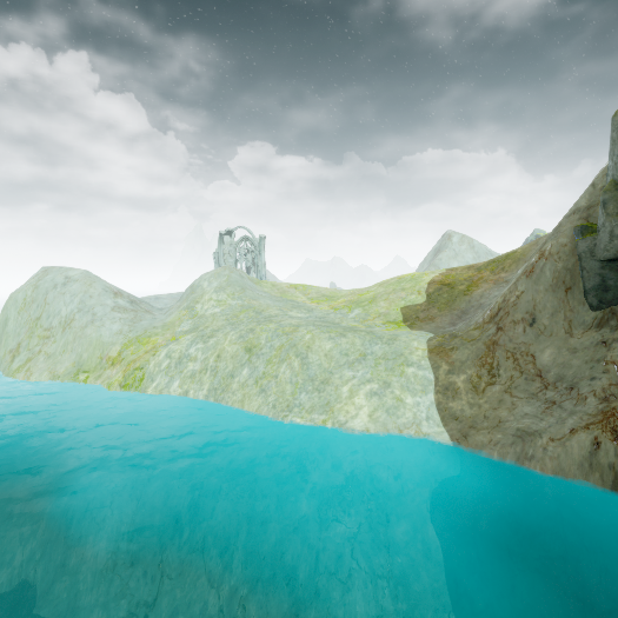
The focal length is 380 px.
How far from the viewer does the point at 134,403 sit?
76.1 feet

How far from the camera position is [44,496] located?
1988cm

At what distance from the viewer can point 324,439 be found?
53.9 feet

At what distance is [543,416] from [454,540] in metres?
5.43

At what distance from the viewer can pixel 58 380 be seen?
27.1 meters

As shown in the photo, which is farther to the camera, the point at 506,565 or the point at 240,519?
the point at 240,519

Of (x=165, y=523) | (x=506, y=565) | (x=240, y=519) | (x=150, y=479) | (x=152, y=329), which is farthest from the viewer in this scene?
(x=152, y=329)

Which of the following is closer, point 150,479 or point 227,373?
point 150,479

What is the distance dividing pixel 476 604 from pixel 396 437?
5.73 m

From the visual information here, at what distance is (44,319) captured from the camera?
31.6 m

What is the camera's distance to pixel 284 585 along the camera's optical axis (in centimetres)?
1301

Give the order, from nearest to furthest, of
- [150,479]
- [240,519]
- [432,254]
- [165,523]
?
[240,519]
[165,523]
[150,479]
[432,254]

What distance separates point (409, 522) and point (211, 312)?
66.4 ft

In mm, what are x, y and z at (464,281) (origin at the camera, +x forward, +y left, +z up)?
(28010, -11576, 2004)

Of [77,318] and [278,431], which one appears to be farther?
[77,318]

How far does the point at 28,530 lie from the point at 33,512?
899 millimetres

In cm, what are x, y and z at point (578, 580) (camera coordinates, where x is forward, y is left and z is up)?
(1118, -789, -797)

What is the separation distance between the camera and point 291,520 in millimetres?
14081

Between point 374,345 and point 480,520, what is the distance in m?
9.38

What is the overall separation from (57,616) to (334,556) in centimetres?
1127

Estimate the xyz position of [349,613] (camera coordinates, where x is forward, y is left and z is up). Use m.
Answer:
(11.84, -1.24, -9.44)

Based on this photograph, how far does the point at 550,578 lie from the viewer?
37.7 feet

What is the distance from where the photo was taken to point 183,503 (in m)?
16.2
